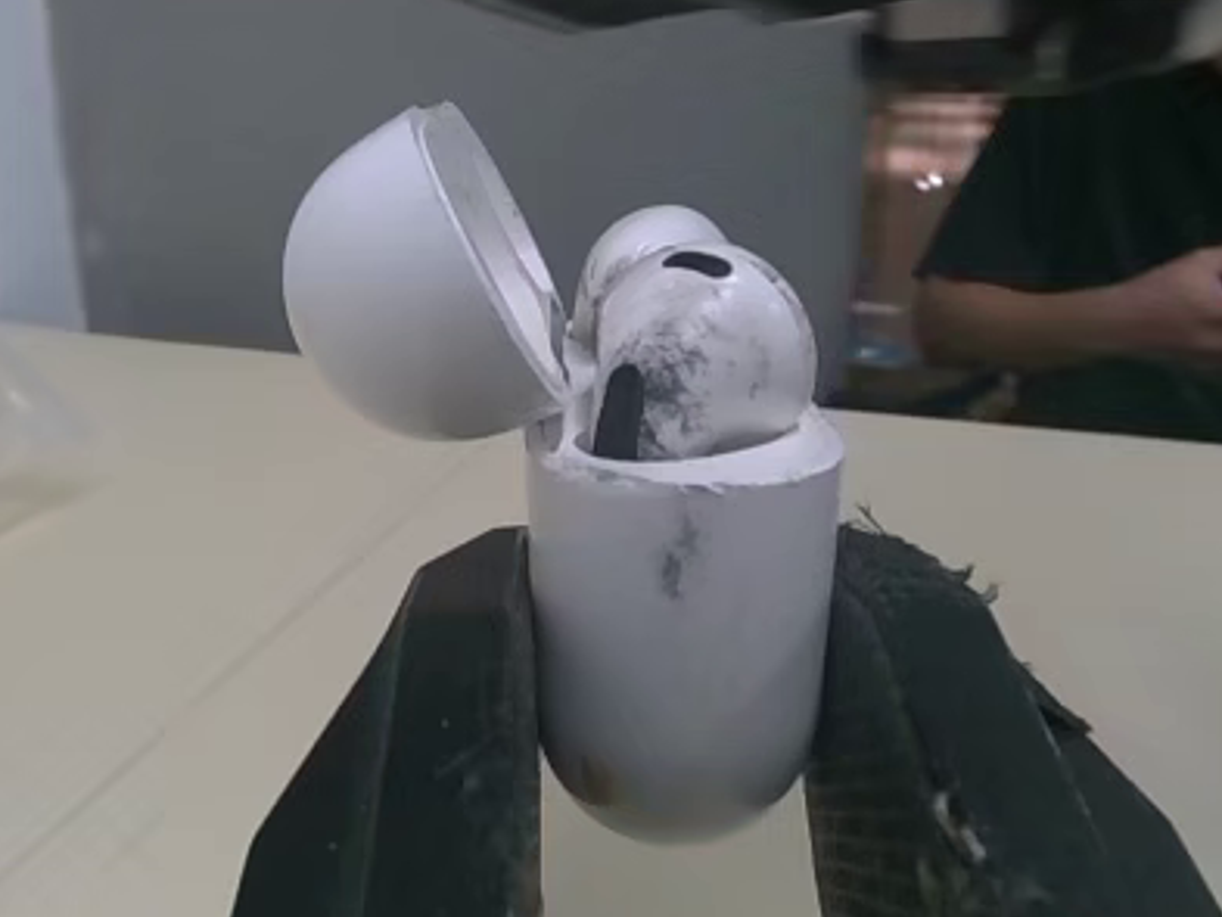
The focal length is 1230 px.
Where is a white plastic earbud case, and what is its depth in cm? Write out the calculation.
Pixel: (676, 573)
Edges: (416, 110), (805, 758)
Span in pixels = √((805 - 416)² + (758 - 110)²) = 756 px
Physical span ≈ 4.9 cm
Distance = focal length · physical span / span in pixels = 1230 · 4.9 / 756 = 8.0 cm
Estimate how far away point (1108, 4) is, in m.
0.151
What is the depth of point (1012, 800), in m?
0.064
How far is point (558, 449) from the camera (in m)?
0.078
